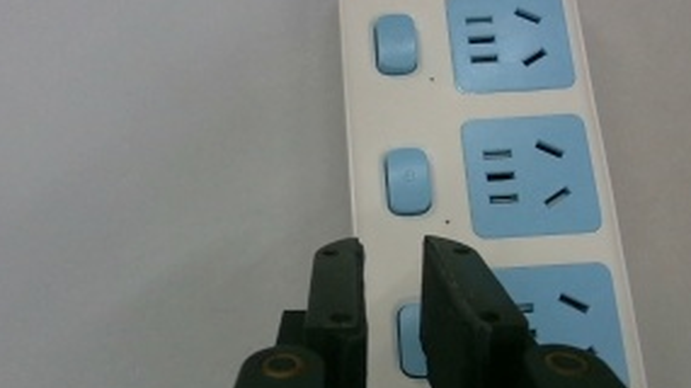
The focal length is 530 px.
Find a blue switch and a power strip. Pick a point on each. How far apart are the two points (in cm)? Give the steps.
Blue switch: pixel (408, 173), depth: about 14.3 cm
Power strip: pixel (478, 170), depth: about 14.4 cm
Gap in the image plane: about 1.9 cm
Depth gap = 14.4 - 14.3 = 0.1 cm
Total distance = sqrt(gap in the image plane^2 + depth gap^2) = sqrt(1.9^2 + 0.1^2) = 1.9 cm
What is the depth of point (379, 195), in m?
0.145
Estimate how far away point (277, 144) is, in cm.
17.8
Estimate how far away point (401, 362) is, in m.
0.133
